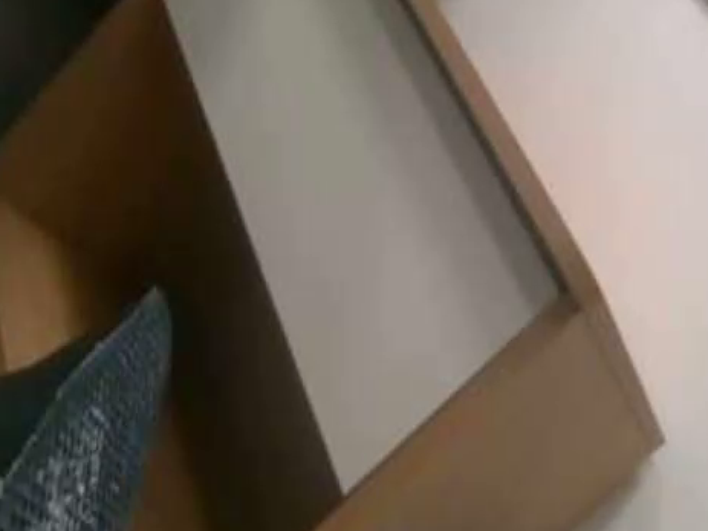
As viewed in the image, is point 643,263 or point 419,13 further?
point 643,263

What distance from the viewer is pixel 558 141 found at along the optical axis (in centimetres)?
77.3

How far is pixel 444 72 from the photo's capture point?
45.7 centimetres

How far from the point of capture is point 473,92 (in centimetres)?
42.6

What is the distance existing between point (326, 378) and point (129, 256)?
425 millimetres

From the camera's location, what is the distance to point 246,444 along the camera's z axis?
0.82m

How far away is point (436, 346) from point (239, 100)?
21.6 centimetres

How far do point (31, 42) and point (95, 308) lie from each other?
20.6cm

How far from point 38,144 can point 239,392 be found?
0.29 meters

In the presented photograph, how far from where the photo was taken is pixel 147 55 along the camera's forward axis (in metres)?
0.67

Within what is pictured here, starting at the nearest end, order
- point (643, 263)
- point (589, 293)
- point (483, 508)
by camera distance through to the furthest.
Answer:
point (589, 293) → point (483, 508) → point (643, 263)

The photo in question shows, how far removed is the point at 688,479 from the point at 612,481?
75mm

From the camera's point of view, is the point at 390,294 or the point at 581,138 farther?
the point at 581,138

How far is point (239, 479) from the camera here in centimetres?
80.5

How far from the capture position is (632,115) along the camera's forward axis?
0.74 meters

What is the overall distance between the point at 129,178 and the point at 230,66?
0.23 meters

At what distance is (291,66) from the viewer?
526mm

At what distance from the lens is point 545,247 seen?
389 millimetres

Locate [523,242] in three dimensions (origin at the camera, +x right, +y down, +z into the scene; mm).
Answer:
(95, -10, 406)

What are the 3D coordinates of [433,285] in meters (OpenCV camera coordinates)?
(0.047, 0.009, 0.431)

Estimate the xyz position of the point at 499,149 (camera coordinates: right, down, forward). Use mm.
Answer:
(81, -48, 407)

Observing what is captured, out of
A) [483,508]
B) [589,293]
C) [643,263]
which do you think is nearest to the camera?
[589,293]
